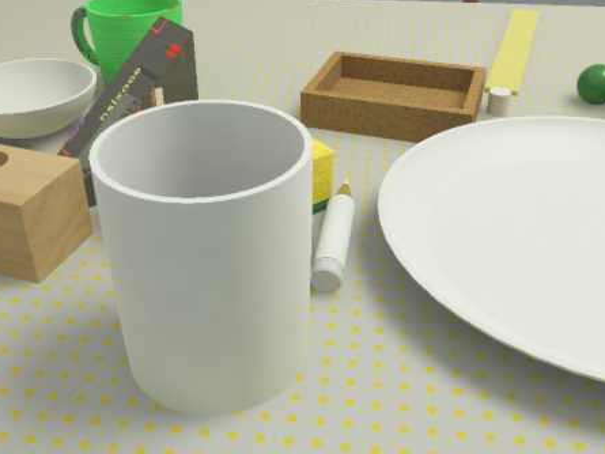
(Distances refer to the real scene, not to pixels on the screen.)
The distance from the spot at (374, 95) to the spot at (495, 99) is 93 mm.
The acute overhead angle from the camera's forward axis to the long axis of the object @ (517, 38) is 20°.
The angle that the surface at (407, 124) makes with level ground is 90°.
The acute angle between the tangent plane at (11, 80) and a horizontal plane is 60°.
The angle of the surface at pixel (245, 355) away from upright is 1°.
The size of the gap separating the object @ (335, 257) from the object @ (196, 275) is 17 mm.
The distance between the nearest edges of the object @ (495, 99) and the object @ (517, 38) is 30 mm.
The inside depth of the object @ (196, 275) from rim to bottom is 104 mm.
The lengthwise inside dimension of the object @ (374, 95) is 109 mm.
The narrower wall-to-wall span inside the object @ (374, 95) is 76 mm.
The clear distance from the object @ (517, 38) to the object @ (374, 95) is 17 mm.
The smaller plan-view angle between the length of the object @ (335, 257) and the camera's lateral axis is 81°.
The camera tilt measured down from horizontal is 34°.
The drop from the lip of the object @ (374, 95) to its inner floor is 20 mm.
